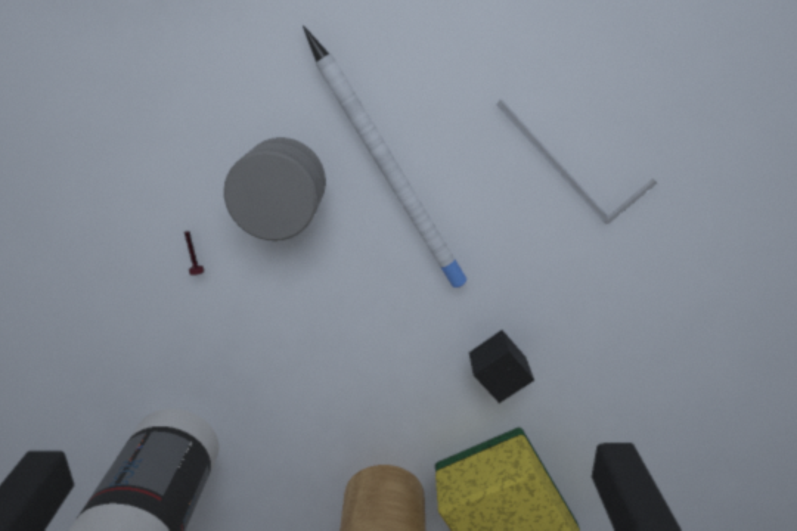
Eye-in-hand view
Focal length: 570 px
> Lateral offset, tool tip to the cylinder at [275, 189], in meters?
left by 0.04 m
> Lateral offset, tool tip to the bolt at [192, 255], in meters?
left by 0.09 m
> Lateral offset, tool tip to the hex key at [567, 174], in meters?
right by 0.09 m
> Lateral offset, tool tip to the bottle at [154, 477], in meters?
left by 0.10 m
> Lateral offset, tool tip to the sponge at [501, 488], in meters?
right by 0.06 m
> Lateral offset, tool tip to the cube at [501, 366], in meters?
right by 0.06 m
